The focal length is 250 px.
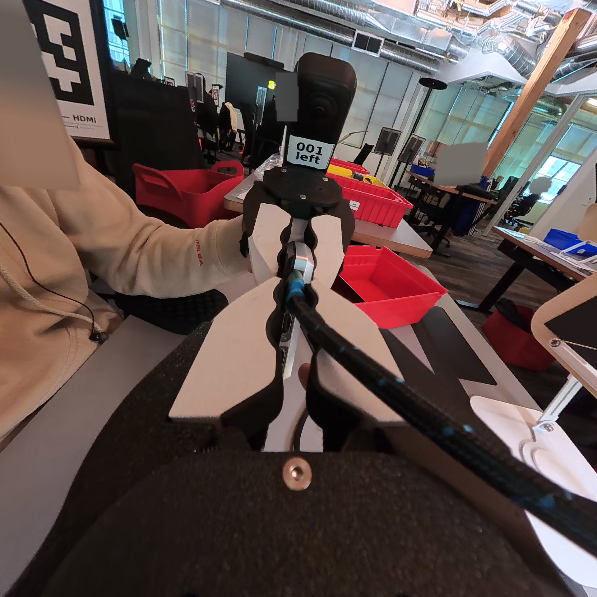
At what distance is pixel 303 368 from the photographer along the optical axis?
402 millimetres

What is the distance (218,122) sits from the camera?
3933 millimetres

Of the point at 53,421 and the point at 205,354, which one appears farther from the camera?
the point at 53,421

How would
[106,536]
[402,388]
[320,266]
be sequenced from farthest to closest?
[320,266] → [402,388] → [106,536]

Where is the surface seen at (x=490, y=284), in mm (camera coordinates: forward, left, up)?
(3007, -2305, 170)

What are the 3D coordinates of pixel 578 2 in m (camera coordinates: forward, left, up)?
(2.561, -2.863, 3.022)

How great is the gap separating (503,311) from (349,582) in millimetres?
2220

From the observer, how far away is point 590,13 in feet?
9.25

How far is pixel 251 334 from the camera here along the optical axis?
9.0cm

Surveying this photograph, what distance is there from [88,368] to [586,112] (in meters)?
7.02

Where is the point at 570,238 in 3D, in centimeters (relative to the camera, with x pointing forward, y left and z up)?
(180.3, -195.7, 43.1)

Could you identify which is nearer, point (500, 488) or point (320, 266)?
point (500, 488)

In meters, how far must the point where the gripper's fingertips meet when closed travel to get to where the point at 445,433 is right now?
0.10

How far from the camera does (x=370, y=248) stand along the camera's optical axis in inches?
26.02

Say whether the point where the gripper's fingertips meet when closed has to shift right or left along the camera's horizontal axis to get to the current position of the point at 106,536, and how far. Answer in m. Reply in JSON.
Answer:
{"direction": "left", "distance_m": 0.031}

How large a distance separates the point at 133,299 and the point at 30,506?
277 millimetres

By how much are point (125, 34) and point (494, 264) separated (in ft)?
23.42

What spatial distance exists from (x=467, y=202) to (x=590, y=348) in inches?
141.49

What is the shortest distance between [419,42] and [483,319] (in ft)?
17.60

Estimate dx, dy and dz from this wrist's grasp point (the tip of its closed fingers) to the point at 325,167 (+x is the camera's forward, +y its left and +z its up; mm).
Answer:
(95, -26, 117)

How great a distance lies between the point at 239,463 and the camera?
5.1 cm

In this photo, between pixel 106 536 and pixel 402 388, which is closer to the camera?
pixel 106 536

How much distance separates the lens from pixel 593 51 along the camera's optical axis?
289.3 cm

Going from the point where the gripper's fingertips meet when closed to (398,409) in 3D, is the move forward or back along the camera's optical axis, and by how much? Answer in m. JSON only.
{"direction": "back", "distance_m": 0.080}

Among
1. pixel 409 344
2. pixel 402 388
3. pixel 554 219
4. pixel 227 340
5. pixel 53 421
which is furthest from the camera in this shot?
pixel 554 219

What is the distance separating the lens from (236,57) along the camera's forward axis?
191.51 inches

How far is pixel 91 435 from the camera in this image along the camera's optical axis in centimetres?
27.1
